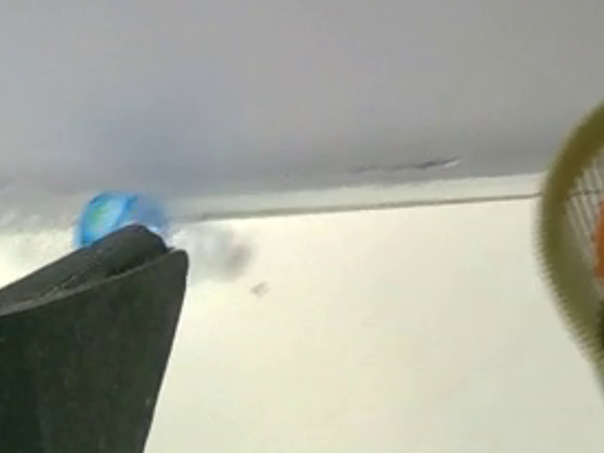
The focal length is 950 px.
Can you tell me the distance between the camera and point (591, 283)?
0.367 metres

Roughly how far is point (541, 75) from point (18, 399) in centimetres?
61.5

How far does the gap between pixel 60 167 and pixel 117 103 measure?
115 mm

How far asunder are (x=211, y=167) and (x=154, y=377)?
689 millimetres

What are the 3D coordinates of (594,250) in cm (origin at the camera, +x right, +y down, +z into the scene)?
(11.7, 1.0, 36.9)

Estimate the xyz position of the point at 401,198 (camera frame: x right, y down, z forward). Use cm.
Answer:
(8.3, -2.4, 77.2)

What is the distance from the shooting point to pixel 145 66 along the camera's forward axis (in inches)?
29.06

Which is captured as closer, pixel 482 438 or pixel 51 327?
pixel 51 327

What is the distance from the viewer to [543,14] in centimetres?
61.9

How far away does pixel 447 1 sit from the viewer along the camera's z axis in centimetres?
62.6

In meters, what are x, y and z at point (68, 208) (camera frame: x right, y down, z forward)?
(-0.193, -0.018, 0.850)

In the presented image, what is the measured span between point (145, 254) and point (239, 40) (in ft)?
1.883

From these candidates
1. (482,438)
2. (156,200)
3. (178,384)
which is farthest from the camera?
(156,200)

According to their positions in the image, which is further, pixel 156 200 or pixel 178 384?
pixel 156 200

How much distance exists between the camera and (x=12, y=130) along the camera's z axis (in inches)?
32.80

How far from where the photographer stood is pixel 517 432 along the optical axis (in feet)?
2.069

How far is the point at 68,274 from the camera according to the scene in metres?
0.121

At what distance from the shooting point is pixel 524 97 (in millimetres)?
692

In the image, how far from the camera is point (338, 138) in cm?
76.9

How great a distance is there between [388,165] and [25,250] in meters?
0.318

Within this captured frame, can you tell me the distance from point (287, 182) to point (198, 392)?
19.3 cm

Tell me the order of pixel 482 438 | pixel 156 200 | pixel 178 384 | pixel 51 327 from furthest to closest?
pixel 156 200 → pixel 178 384 → pixel 482 438 → pixel 51 327

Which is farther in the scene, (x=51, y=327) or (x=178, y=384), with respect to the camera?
(x=178, y=384)
